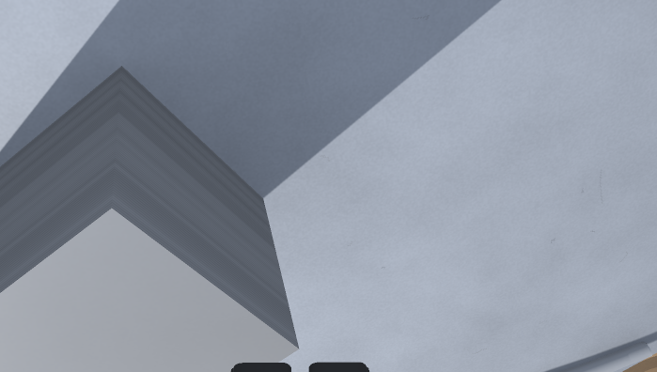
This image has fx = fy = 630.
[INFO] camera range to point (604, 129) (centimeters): 16.9
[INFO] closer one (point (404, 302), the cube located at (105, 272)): cube located at (105, 272)
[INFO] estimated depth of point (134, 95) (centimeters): 12.5
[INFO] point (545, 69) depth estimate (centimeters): 15.4
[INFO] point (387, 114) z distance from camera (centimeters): 15.1
